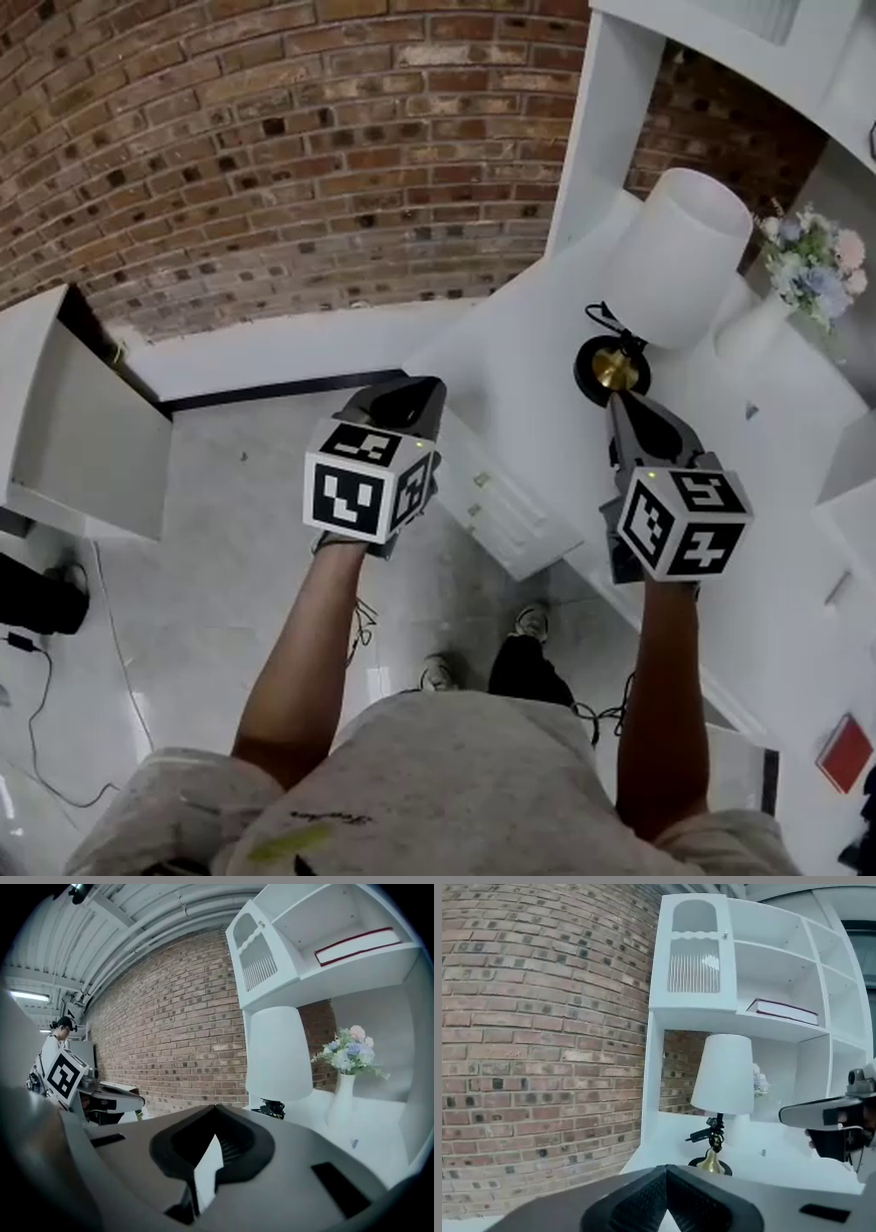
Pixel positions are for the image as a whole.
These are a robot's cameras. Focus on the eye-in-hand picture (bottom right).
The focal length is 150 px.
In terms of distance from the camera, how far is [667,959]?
0.531 m

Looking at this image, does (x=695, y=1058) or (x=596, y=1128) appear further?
(x=695, y=1058)

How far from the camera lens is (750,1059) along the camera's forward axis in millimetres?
311

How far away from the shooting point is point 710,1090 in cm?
31.1

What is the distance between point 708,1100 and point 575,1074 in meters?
0.532

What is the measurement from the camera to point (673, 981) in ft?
1.707

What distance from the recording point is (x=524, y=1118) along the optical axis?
0.436 meters

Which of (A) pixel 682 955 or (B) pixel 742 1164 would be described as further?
(A) pixel 682 955

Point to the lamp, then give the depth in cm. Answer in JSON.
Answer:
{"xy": [722, 1075], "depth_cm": 30.4}

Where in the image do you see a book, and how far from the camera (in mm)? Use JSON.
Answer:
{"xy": [781, 1010], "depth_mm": 442}

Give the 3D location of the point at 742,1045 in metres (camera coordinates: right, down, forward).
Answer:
(0.181, -0.032, 0.308)

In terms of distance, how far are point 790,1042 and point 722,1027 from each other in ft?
1.284

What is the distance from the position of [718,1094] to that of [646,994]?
0.707m

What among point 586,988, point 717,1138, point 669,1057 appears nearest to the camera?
point 717,1138

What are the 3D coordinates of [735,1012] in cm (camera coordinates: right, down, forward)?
(24.7, -15.7, 47.2)

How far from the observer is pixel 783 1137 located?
567mm

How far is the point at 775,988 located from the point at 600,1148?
1203mm

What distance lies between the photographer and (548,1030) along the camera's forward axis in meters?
0.517

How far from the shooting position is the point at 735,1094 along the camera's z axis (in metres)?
0.288
